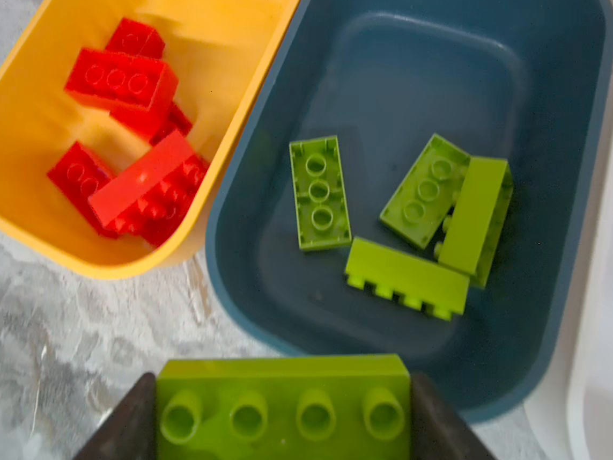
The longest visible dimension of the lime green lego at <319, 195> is 2.6 inches.
